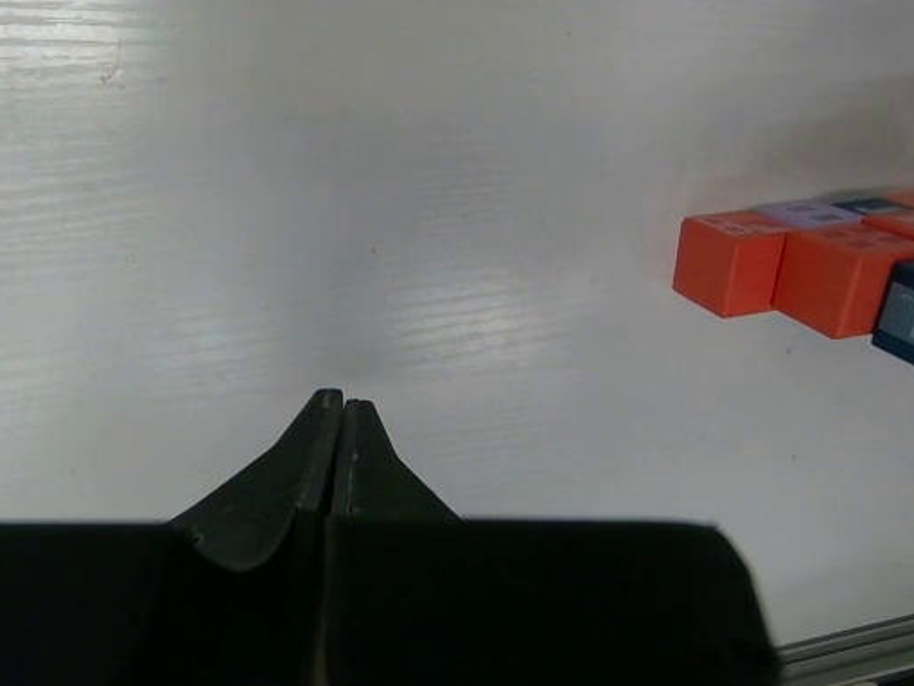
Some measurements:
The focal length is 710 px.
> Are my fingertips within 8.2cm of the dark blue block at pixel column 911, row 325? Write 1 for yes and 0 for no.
0
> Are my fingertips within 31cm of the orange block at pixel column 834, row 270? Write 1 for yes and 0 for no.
1
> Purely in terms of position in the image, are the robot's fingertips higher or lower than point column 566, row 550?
higher
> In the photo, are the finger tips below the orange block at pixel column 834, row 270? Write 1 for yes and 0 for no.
1
